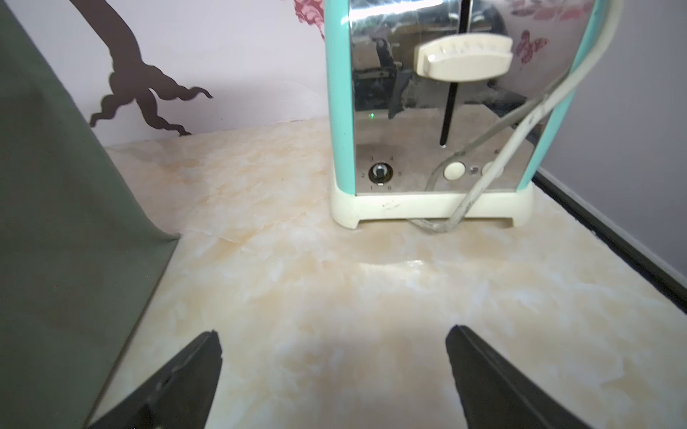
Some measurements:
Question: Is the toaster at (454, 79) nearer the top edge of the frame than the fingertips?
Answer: yes

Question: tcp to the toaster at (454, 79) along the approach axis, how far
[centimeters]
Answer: 9 cm

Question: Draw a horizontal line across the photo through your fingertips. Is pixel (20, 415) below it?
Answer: yes

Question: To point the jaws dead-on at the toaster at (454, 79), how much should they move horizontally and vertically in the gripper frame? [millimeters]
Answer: 66 mm right and 87 mm up

